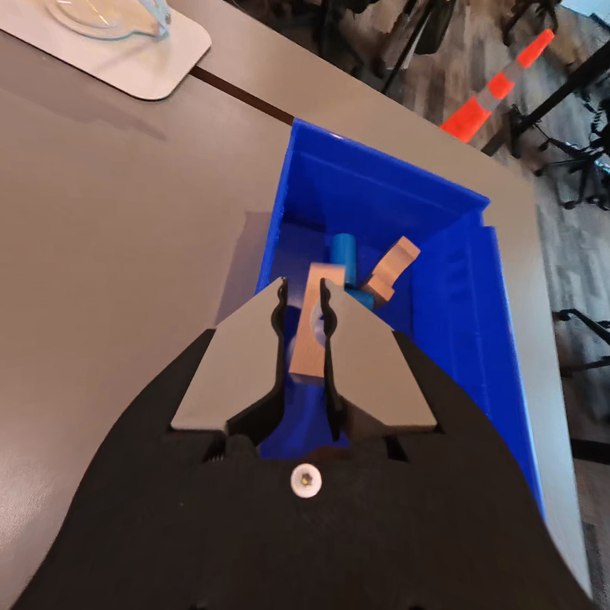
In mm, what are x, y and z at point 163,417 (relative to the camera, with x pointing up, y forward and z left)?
(-28, 65, 36)

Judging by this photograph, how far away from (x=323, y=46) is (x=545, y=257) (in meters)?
2.036

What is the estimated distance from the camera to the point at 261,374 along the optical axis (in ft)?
0.252

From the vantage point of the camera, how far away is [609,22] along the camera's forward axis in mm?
4120

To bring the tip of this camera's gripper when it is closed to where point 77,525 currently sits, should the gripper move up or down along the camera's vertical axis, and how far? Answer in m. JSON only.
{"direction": "down", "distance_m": 0.055}

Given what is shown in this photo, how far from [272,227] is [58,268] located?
7.56 inches

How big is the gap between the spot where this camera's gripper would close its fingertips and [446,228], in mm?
235

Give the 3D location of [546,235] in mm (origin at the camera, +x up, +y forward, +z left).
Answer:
(514, 1896, -1788)

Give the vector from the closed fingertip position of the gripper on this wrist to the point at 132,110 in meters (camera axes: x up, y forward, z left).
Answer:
(0.201, 0.130, 0.190)

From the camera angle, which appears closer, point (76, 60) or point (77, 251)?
point (77, 251)

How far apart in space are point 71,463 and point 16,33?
42.2 centimetres

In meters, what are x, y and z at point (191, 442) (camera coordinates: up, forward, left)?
(-0.032, 0.060, 0.027)

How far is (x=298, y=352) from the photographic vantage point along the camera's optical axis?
168 millimetres

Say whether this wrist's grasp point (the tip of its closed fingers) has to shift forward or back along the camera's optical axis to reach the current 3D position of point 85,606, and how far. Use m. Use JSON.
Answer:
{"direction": "back", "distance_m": 0.117}

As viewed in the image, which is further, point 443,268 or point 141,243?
point 443,268

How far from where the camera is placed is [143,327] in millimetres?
223

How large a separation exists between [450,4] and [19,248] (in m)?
2.231

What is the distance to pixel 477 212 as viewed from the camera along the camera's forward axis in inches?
10.56

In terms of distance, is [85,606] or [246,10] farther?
[246,10]

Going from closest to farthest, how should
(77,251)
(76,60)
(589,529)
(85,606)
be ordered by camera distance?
(85,606) → (77,251) → (76,60) → (589,529)

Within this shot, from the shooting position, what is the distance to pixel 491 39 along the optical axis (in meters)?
2.708

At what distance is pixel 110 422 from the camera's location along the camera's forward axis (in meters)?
0.197

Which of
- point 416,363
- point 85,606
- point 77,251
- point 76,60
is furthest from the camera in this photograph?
point 76,60

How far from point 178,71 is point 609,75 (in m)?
5.521

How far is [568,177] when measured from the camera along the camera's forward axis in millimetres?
2297

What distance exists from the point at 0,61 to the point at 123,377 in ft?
1.113

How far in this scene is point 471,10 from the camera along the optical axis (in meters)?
2.779
